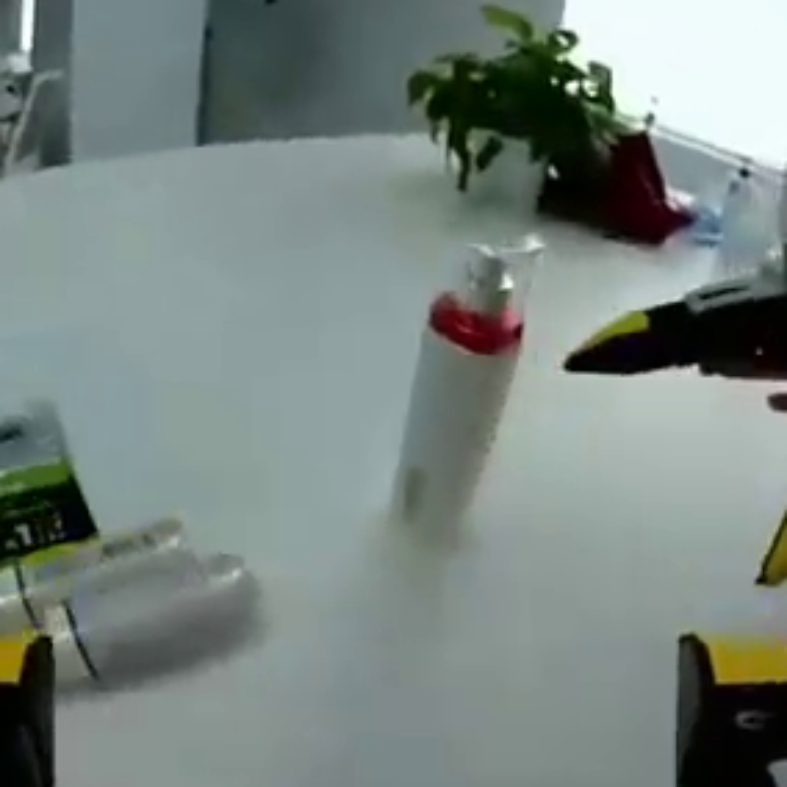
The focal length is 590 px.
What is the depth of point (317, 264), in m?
0.635
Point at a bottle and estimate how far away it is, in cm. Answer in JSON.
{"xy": [469, 356], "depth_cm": 25.7}
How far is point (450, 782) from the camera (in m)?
0.196
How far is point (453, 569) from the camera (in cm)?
29.8
